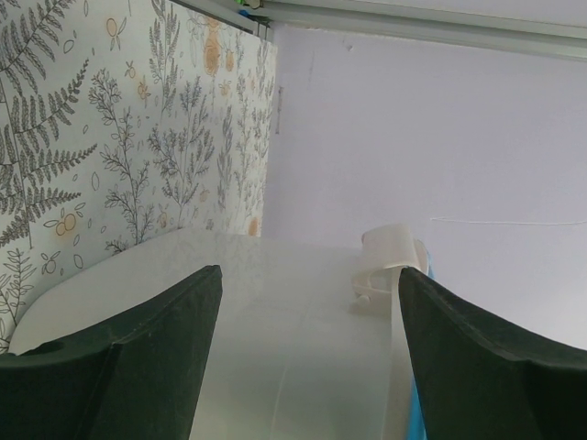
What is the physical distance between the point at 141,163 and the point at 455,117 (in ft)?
1.283

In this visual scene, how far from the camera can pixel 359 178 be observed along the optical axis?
0.546 metres

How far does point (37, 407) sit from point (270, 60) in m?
0.474

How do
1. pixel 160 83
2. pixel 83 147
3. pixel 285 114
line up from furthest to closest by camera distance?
pixel 285 114, pixel 160 83, pixel 83 147

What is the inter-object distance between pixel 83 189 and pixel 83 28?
0.080 meters

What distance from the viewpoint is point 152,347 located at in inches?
3.48

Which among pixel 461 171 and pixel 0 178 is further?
pixel 461 171

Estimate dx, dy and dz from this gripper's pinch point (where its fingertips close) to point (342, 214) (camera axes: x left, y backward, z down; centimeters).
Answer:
(-6.5, -41.9, -2.8)

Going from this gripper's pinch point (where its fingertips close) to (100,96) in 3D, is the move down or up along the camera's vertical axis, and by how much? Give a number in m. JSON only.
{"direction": "up", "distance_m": 0.087}

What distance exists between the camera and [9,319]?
0.187 meters

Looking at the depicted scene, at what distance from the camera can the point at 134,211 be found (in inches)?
10.49

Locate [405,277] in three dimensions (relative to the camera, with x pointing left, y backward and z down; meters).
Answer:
(-0.040, -0.138, 0.020)

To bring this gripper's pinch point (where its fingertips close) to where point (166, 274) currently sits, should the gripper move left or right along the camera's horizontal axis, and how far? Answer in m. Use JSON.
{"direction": "left", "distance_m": 0.084}

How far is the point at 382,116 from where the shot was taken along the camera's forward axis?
514 mm

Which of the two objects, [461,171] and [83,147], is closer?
[83,147]

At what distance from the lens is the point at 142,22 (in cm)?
23.9

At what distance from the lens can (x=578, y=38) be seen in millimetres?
414

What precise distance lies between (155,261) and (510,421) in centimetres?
23.1

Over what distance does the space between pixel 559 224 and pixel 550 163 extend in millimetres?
82

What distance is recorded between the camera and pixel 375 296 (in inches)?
8.50

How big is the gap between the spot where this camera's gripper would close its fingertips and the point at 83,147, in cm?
14.4

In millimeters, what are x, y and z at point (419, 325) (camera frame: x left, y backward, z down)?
(-39, -119, 33)

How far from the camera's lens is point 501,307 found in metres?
0.547

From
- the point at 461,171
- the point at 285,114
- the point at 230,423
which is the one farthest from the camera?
the point at 285,114

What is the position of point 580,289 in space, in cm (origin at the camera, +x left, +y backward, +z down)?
(-39.3, -51.1, 9.5)

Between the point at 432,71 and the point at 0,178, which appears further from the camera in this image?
the point at 432,71

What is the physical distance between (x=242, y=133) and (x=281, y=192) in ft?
0.532
